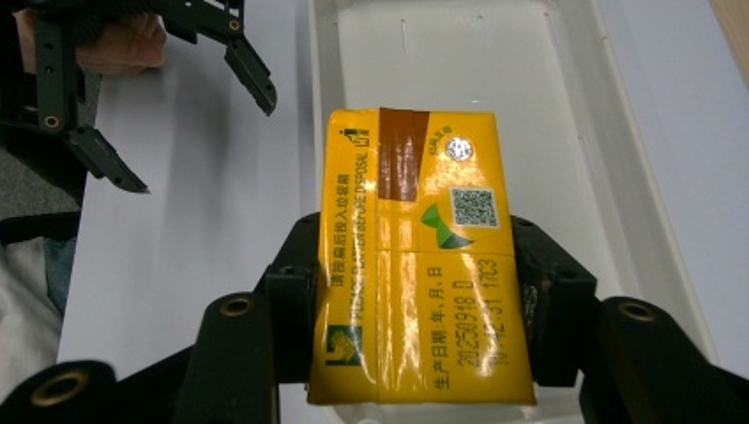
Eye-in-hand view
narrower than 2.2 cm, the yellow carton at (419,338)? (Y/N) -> N
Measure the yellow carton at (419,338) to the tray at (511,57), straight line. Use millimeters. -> Somewhere around 294 mm.
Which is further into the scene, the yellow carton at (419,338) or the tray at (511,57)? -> The tray is more distant.
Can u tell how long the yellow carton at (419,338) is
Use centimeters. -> Somewhere around 6.4 cm.
